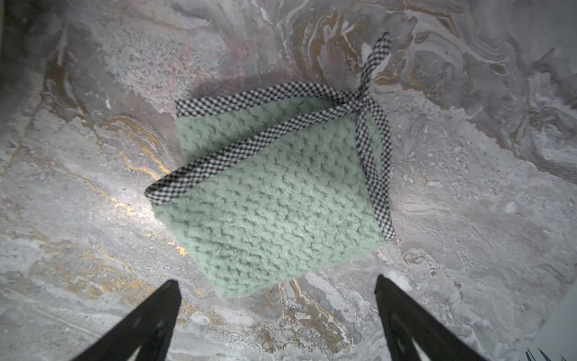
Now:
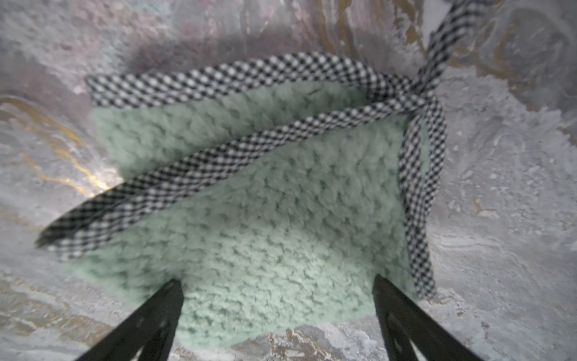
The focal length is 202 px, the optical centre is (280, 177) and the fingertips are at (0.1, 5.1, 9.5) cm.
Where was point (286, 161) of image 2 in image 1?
[287, 145]
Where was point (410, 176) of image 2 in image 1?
[364, 150]
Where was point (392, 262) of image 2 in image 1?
[362, 211]
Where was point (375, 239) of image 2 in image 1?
[349, 197]
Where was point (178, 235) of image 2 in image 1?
[220, 199]
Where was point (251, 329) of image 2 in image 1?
[268, 277]
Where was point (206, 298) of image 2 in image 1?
[237, 254]
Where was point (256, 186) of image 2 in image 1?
[269, 163]
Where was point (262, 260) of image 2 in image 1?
[275, 218]
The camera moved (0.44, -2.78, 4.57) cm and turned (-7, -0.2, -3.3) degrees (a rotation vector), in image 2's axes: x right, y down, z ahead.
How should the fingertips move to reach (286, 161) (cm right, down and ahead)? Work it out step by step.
Match in image 1: (287, 145)
Lens distortion: small, but non-square pixels can throw off triangulation
Estimated depth ≈ 7.7 cm
Right of the camera = (x - centre x) * depth / focal length = (286 - 280) * 7.7 / 202 = 0.2 cm
Down from the camera = (y - centre y) * depth / focal length = (161 - 177) * 7.7 / 202 = -0.6 cm
From the fingertips = (right, down, depth) - fingertips = (0.2, -0.6, 7.7) - (0.1, 5.1, 9.5) = (0.1, -5.7, -1.8) cm
Between the fingers? no
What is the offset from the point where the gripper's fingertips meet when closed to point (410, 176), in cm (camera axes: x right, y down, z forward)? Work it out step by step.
Match in image 1: (364, 150)
Lens distortion: small, but non-square pixels can throw off triangulation
Estimated depth ≈ 8.0 cm
Right of the camera = (x - centre x) * depth / focal length = (410 - 280) * 8.0 / 202 = 5.1 cm
Down from the camera = (y - centre y) * depth / focal length = (176 - 177) * 8.0 / 202 = 0.0 cm
From the fingertips = (right, down, depth) - fingertips = (5.1, 0.0, 8.0) - (0.1, 5.1, 9.5) = (5.0, -5.1, -1.5) cm
Between the fingers? no
